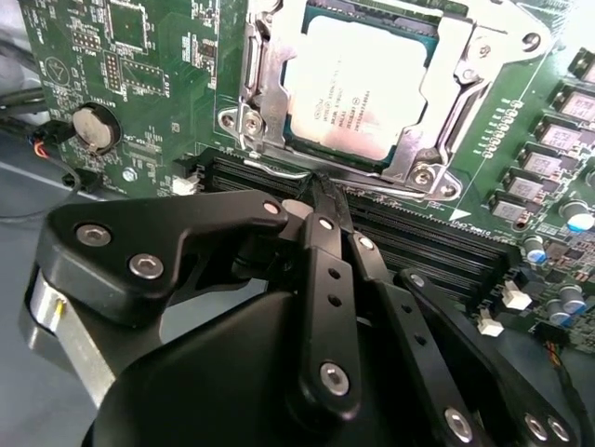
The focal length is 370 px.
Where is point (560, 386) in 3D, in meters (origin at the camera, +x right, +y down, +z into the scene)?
(0.116, 0.073, 0.160)

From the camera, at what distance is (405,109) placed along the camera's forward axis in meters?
0.13

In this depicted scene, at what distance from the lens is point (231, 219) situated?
0.10 meters

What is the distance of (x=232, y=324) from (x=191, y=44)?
11.4cm

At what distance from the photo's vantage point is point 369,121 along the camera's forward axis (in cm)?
13.1

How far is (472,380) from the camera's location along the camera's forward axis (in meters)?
0.09

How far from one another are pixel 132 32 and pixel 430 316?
152 mm

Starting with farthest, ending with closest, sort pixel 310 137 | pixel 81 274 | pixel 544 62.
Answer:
pixel 310 137 > pixel 544 62 > pixel 81 274

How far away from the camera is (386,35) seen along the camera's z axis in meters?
0.11

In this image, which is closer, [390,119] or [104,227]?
[104,227]

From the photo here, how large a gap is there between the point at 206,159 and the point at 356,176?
65 mm

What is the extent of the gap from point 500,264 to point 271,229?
103 millimetres

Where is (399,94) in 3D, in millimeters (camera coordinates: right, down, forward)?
(35, -42, 123)

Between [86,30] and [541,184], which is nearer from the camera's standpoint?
[541,184]

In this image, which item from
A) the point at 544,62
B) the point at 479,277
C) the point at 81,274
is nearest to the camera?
the point at 81,274

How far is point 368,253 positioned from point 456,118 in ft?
0.18

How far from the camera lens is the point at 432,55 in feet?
0.37

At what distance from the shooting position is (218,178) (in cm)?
16.9

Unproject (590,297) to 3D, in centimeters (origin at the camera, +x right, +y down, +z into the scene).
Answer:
(12.8, 3.3, 15.8)

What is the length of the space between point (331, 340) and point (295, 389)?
0.041 ft

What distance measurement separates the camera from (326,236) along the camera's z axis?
0.374 feet

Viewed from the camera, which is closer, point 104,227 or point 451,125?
point 104,227

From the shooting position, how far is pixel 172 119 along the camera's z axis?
164 millimetres
